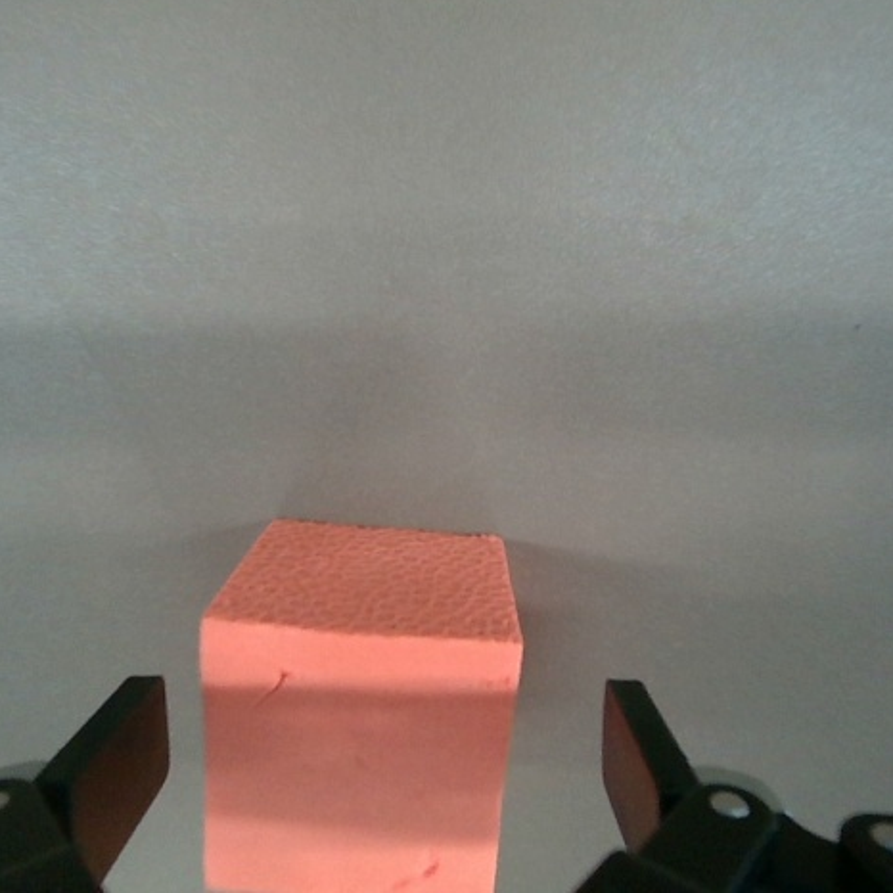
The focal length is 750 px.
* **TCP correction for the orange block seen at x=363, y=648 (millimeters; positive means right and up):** [-2, 27]
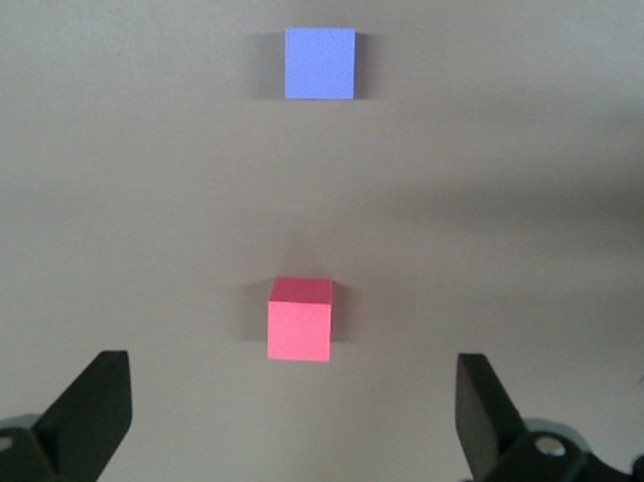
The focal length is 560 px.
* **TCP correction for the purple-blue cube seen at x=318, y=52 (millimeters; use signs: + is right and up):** [1, 141]
